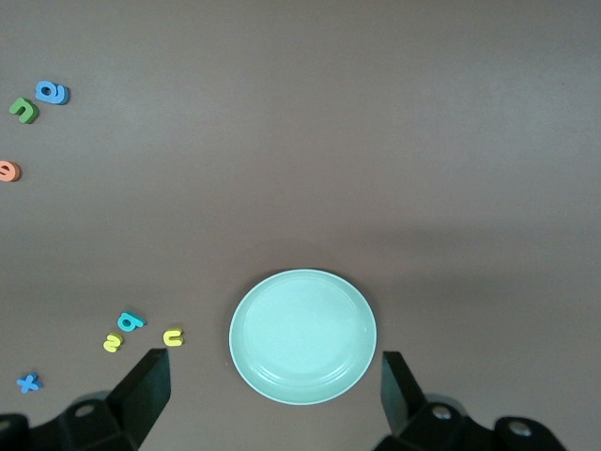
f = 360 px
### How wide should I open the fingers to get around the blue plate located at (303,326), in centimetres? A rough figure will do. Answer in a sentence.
Width-wise, the blue plate located at (303,326) comes in at 20 centimetres.

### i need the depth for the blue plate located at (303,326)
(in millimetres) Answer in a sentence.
In this image, the depth of the blue plate located at (303,326) is roughly 507 millimetres.

